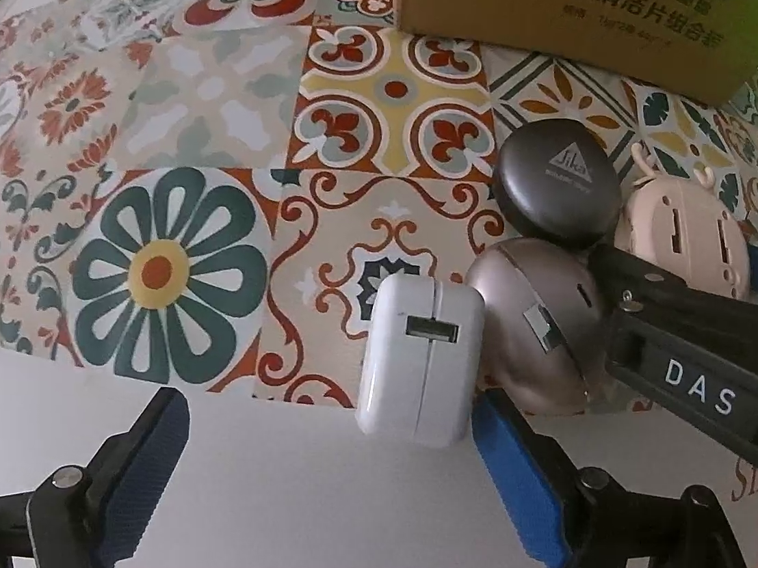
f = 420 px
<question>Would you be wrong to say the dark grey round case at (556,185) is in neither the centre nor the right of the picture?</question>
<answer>yes</answer>
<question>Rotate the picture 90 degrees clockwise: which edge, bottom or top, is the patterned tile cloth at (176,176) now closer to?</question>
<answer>top</answer>
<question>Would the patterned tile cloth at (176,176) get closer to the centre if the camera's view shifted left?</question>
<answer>yes</answer>
